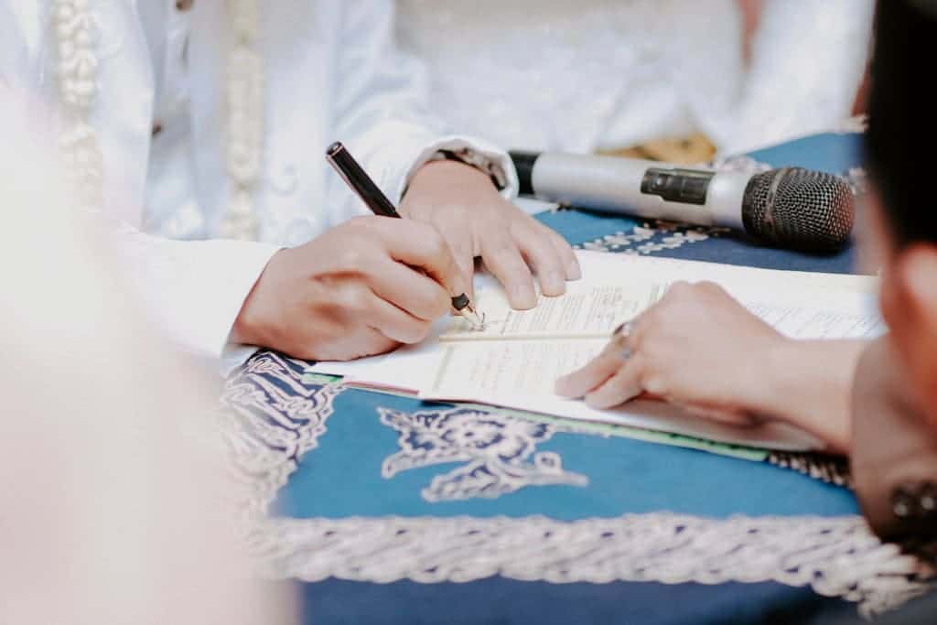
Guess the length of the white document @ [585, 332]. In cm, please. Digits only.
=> 29.2
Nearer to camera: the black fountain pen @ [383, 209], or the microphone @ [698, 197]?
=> black fountain pen
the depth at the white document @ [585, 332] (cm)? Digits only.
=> 84.9
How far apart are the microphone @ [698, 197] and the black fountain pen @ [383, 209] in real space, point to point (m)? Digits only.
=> 0.235
